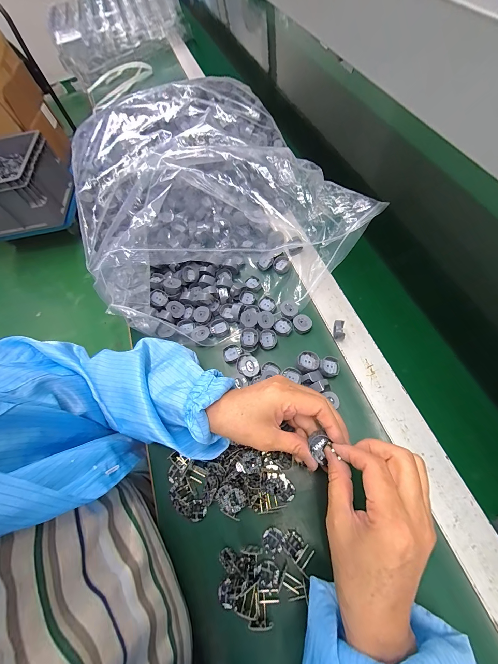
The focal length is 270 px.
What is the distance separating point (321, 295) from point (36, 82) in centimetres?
225.2

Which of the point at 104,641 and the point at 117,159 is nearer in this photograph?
the point at 104,641

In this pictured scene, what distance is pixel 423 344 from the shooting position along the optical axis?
395 mm

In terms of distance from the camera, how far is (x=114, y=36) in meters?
0.89

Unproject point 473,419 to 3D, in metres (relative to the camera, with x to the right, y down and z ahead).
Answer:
(0.286, 0.112, 0.342)

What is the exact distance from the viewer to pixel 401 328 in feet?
1.34

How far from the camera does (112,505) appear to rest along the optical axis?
0.27m

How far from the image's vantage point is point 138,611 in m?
0.22

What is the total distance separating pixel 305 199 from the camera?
37.6 centimetres

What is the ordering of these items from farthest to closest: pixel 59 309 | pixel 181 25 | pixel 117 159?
pixel 59 309, pixel 181 25, pixel 117 159

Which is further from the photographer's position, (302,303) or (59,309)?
(59,309)

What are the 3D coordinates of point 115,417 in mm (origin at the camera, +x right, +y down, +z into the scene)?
(-149, 95, 300)

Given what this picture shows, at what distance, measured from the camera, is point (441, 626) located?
8.60 inches

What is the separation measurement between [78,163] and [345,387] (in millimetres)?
620

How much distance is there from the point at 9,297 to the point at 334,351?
72.95 inches

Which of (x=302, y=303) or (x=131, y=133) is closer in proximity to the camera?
(x=302, y=303)

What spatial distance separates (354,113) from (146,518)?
198.2 cm

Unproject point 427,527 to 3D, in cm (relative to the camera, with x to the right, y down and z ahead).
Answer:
(12.5, 13.6, 18.8)

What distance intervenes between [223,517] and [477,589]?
10.28 inches

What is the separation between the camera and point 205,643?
0.27m

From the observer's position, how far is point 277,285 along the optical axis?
0.45 meters

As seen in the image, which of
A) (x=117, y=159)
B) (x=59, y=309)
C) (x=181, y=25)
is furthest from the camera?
(x=59, y=309)

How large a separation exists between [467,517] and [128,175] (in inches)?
26.36
